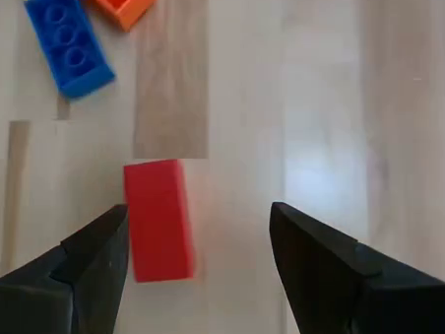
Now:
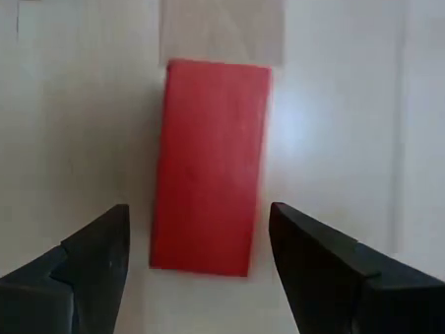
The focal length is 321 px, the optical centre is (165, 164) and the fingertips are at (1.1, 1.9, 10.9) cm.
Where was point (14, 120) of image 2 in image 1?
[50, 192]
